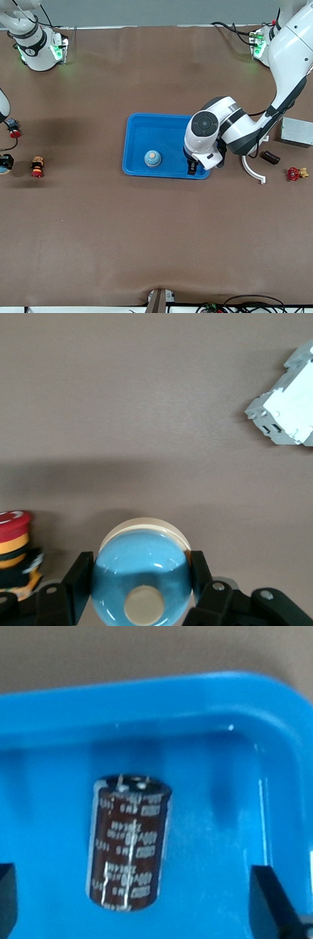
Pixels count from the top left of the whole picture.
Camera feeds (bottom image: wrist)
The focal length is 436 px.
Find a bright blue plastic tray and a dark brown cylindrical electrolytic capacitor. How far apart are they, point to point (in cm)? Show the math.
Bright blue plastic tray: at (306, 747), depth ~ 14.4 cm
Dark brown cylindrical electrolytic capacitor: at (130, 841), depth ~ 15.8 cm
Offset across the image ~ 6.9 cm
Depth offset = 15.8 - 14.4 = 1.4 cm
Total distance = sqrt(offset across the image**2 + depth offset**2) = sqrt(6.9**2 + 1.4**2) = 7.0 cm
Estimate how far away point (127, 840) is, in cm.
15.8
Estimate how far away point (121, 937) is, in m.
0.20
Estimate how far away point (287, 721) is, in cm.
14.4
